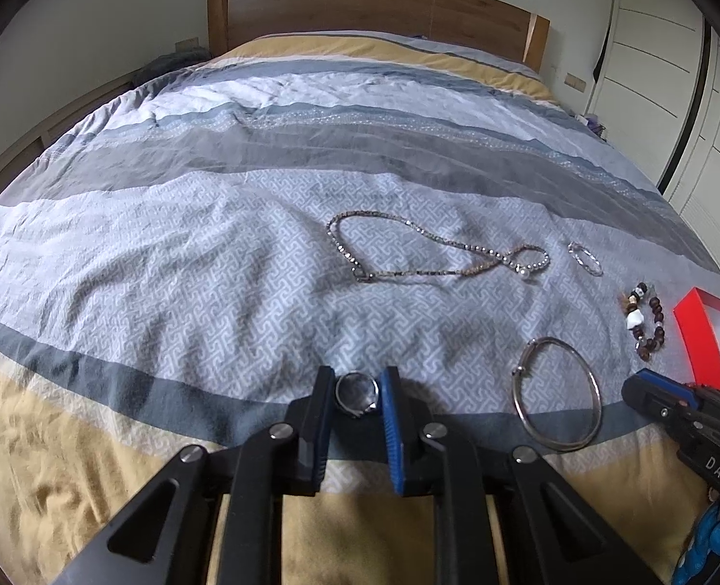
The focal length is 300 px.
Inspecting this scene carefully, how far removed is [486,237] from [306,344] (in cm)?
14.6

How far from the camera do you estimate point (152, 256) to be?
0.514 ft

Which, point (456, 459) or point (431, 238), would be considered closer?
point (456, 459)

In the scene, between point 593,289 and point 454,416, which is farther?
point 593,289

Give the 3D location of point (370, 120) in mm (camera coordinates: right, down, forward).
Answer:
(15, -229, 347)

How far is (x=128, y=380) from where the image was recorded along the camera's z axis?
0.355ft

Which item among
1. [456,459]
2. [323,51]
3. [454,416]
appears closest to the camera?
[456,459]

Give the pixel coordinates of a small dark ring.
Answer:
(357,393)

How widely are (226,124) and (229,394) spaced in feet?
1.184

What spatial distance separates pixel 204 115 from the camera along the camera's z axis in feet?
1.195

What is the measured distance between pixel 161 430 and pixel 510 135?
0.543 m

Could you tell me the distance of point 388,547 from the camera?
0.259 ft

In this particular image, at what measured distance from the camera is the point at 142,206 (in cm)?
19.4

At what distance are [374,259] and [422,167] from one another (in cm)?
12.9

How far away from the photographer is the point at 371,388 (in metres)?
0.119

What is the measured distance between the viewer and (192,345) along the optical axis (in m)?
0.125

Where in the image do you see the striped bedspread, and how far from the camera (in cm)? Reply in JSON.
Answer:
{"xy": [217, 223], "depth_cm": 17.8}

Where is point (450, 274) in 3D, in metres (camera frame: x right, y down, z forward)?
(0.054, -0.011, 0.171)

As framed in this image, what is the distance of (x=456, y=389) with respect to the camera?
0.124 meters

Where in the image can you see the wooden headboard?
(377, 10)
